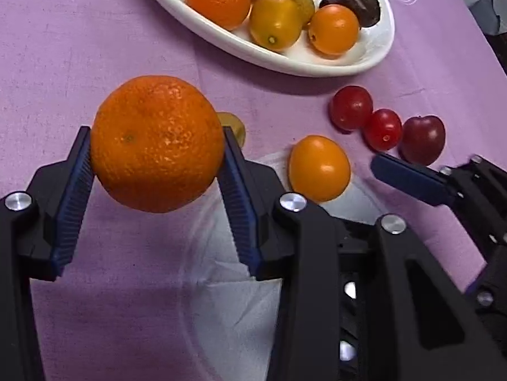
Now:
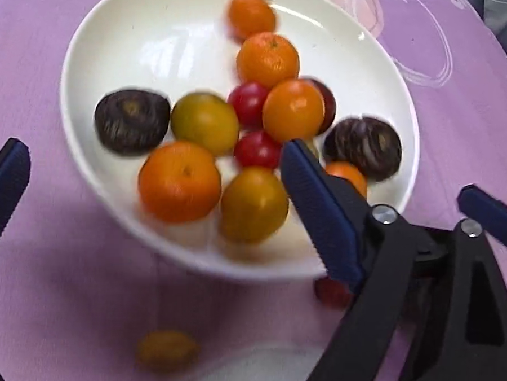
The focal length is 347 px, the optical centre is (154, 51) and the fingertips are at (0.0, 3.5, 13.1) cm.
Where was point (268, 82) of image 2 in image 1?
out of view
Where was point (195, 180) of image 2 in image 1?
out of view
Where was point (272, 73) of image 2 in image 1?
out of view
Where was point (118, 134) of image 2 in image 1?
out of view
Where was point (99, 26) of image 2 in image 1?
out of view
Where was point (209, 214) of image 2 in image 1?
[239, 31]
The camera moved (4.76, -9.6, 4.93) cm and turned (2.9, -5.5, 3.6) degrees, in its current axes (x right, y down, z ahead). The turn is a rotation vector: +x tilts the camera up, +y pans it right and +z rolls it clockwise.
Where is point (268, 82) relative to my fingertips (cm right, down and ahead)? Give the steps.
In image 1: out of view, so can't triangulate
Depth by eye: about 22.1 cm
Right of the camera: about 7.6 cm
Down from the camera: about 2.0 cm
Offset = (right, down, depth) - fingertips = (7.6, 2.0, 22.1) - (0.0, 3.5, 13.1) = (7.6, -1.5, 9.0) cm
If I closed now, would that point be between the fingertips? no
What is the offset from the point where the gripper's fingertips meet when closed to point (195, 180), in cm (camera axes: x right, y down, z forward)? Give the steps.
In image 1: out of view, so can't triangulate
Depth by eye: about 15.9 cm
Right of the camera: about 2.0 cm
Down from the camera: about 6.3 cm
Offset = (right, down, depth) - fingertips = (2.0, 6.3, 15.9) - (0.0, 3.5, 13.1) = (2.0, 2.8, 2.8) cm
If I closed now, would that point be between the fingertips? no
